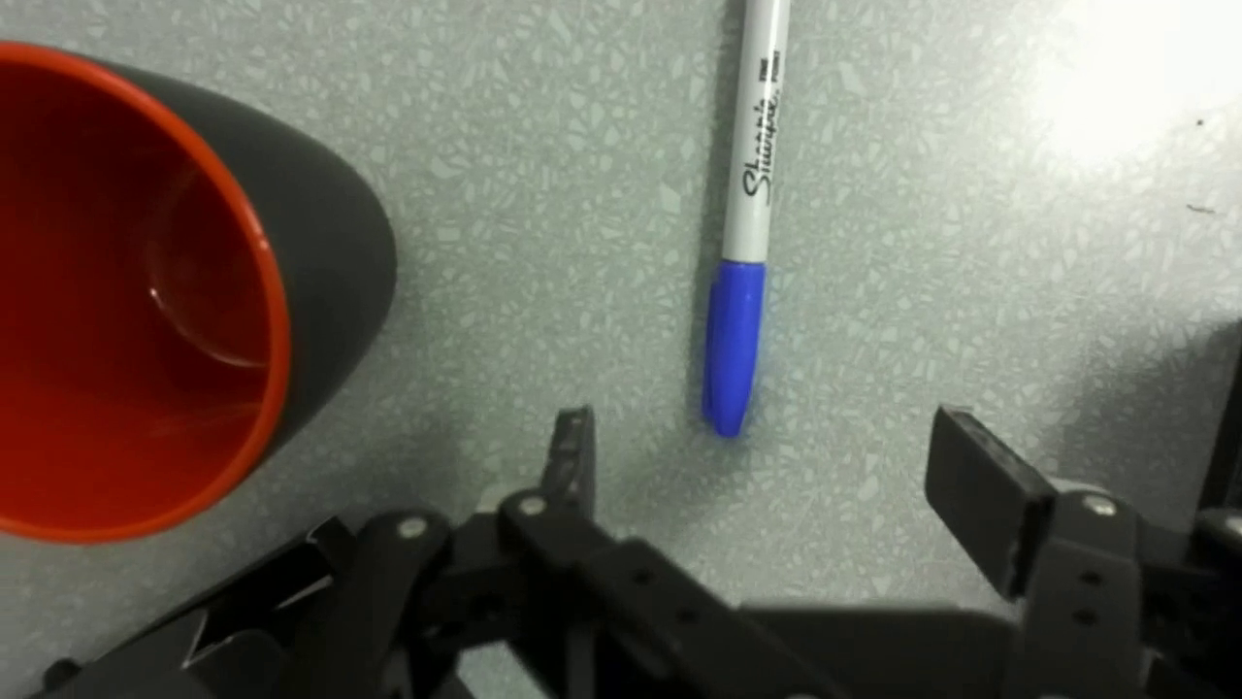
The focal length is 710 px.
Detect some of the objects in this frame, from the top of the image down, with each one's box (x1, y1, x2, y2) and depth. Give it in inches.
blue sharpie marker: [702, 0, 790, 437], 7.6 in
black and red cup: [0, 43, 396, 542], 7.9 in

